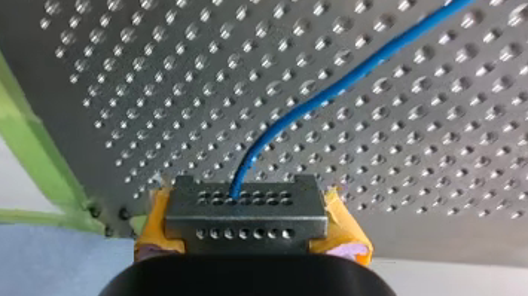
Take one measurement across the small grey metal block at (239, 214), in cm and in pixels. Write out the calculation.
True span ≈ 3.9 cm
Endpoints: (167, 214), (324, 214)
Span in the image = 324 - 167 = 157 px
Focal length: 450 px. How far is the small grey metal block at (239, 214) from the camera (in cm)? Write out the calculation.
Distance from the camera = focal length * true span / span in the image = 450 * 3.9 / 157 = 11.2 cm
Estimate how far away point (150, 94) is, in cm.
29.5
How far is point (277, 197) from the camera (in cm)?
11.8
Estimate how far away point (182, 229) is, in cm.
11.2
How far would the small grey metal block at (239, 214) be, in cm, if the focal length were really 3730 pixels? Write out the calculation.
Distance from the camera = focal length * true span / span in the image = 3730 * 3.9 / 157 = 92.7 cm
